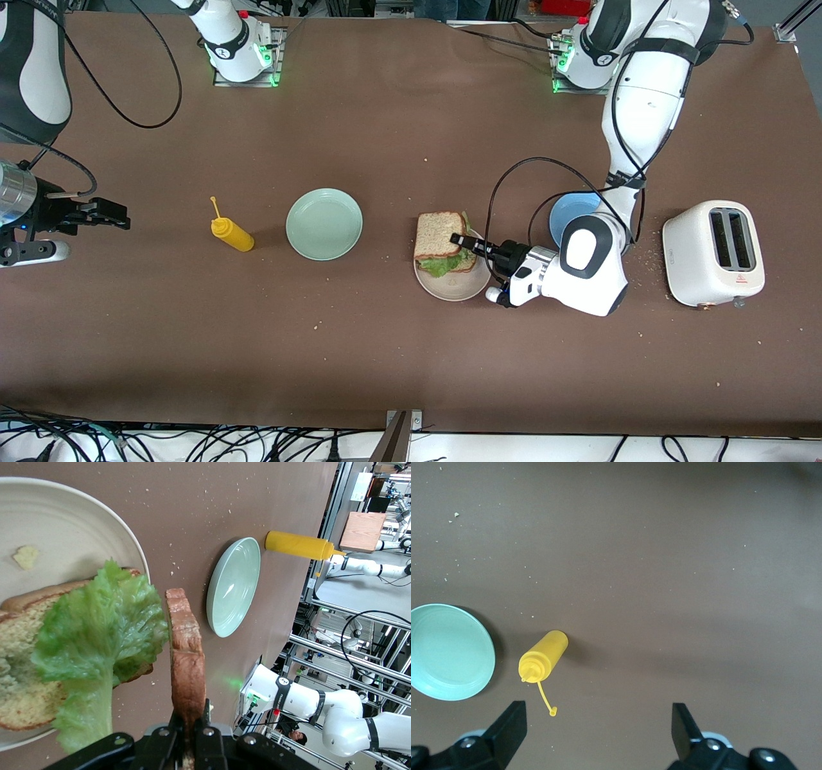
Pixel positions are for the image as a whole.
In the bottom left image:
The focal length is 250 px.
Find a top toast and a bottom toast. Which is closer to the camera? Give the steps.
Top toast: pixel (187, 661), depth ≈ 12.8 cm
Bottom toast: pixel (22, 681), depth ≈ 18.2 cm
Depths: 12.8 < 18.2
Closer: top toast
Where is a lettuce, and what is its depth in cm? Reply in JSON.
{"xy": [97, 648], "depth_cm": 19.8}
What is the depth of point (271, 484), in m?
0.54
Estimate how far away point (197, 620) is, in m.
0.44
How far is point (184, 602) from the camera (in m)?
0.16
